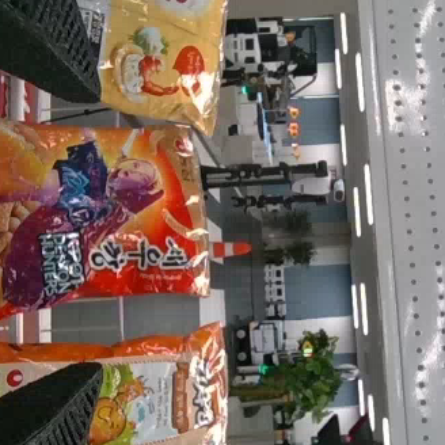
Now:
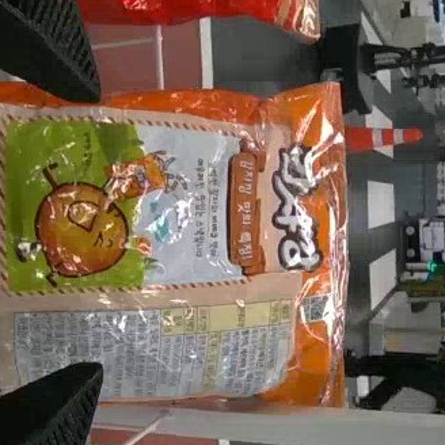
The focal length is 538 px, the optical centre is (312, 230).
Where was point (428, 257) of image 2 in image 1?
[258, 359]
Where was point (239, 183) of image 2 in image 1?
[177, 386]
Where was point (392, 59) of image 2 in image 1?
[223, 178]
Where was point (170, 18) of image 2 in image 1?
[134, 295]
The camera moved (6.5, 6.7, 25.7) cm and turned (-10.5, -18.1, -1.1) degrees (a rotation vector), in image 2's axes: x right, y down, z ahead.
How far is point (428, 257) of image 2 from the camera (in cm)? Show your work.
Same point in image 1: (258, 359)
Lens distortion: small
Without the rotation = (258, 359) rotated by (10.5, 18.1, 1.1) degrees = (428, 259)
Disparity in y = 259 − 257 = 2 px, too small to triangulate
Depth ≈ 635.1 cm
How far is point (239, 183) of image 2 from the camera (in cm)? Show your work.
Same point in image 1: (177, 386)
Lens distortion: small
Without the rotation = (177, 386) rotated by (10.5, 18.1, 1.1) degrees = (350, 279)
Disparity in x = 350 − 239 = 111 px
Pixels from centre = 350 − 312 = 38 px
Depth = (focal length × move right − pixels from centre × move ahead) / disparity = (538 × 6.5 − 38 × 25.7) / 111 = (3497 − 976.6) / 111 = 2520.4 / 111 = 22.7 cm
